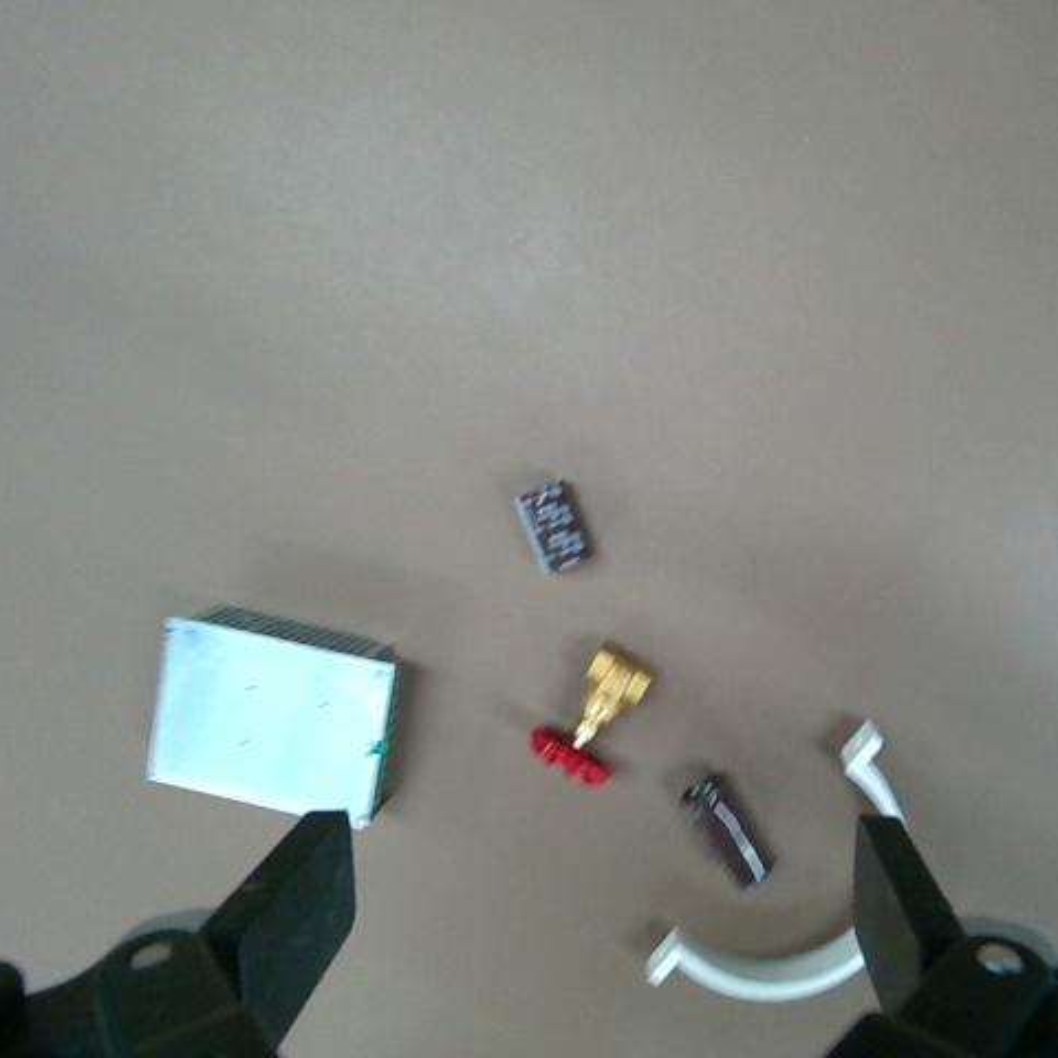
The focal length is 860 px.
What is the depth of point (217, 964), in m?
0.106
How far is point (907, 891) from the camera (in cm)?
12.2
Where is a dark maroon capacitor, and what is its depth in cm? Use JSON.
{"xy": [717, 810], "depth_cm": 48.9}
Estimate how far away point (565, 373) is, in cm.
48.2
